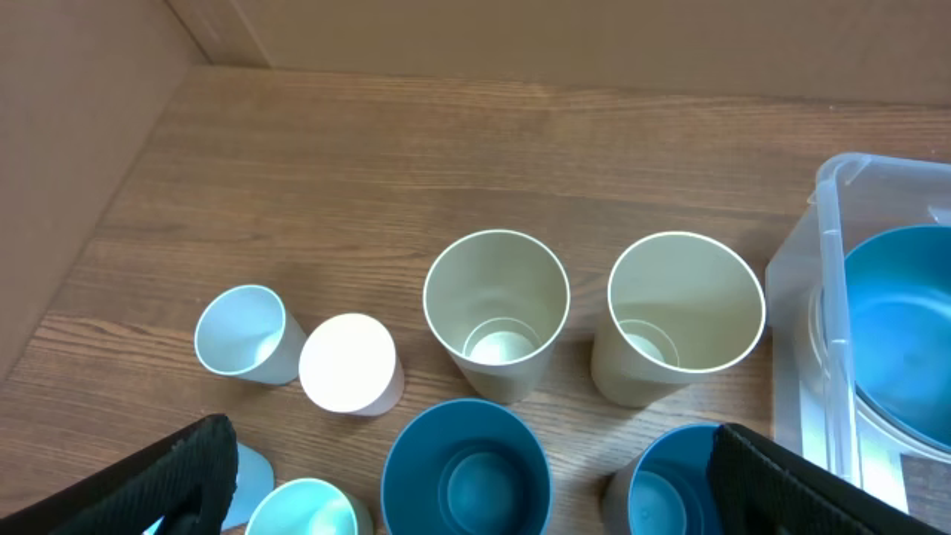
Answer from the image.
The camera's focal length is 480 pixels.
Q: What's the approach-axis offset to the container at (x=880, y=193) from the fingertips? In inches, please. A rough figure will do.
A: 11
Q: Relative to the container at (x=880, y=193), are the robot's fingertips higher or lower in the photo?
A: lower
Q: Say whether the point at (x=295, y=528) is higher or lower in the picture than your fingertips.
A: lower
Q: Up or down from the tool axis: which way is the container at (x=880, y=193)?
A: down
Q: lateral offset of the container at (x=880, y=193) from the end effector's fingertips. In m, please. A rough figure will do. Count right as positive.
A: 0.31
